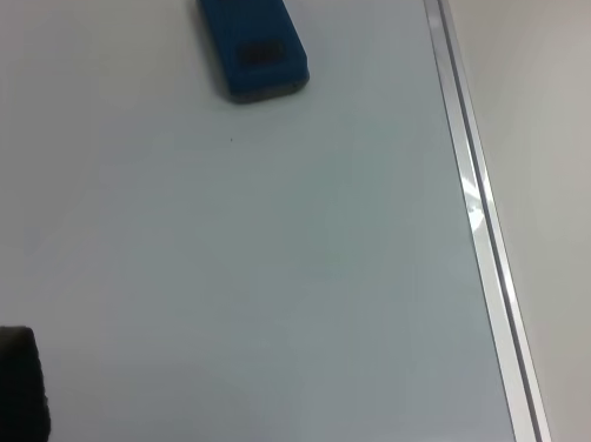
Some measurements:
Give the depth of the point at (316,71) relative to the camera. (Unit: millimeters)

I'd say 496 mm.

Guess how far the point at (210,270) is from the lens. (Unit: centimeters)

40.6 cm from the camera.

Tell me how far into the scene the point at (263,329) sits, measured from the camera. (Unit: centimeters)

Estimated at 38.4 cm.

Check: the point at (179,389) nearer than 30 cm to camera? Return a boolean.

False

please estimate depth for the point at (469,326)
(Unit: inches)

It's about 15.1 in away.

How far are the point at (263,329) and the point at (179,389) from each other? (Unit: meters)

Straight line: 0.052 m.

